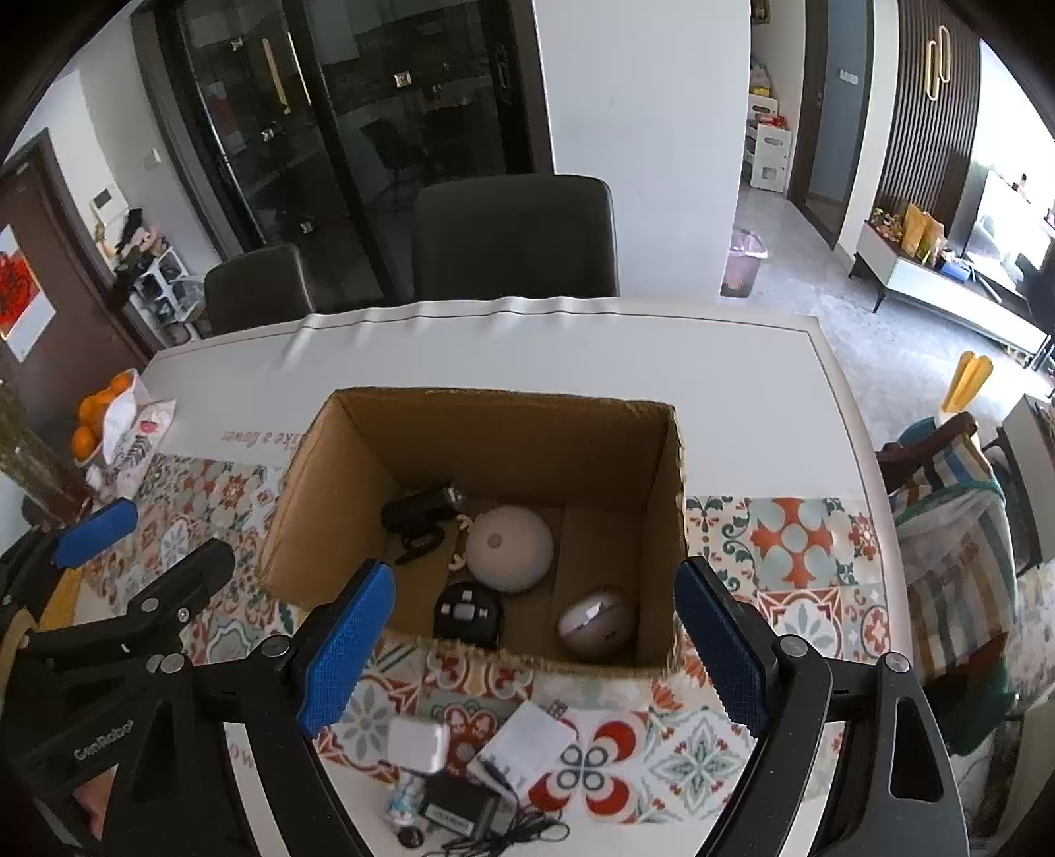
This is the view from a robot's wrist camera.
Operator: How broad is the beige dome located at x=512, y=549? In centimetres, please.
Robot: About 7.1 cm.
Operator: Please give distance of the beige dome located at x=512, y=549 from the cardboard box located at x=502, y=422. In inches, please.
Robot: That's roughly 4.1 in.
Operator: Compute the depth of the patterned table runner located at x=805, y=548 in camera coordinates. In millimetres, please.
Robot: 308 mm.
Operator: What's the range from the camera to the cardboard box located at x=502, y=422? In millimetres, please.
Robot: Estimated at 259 mm.
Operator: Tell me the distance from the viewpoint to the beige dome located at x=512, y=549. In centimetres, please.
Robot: It's about 30.5 cm away.
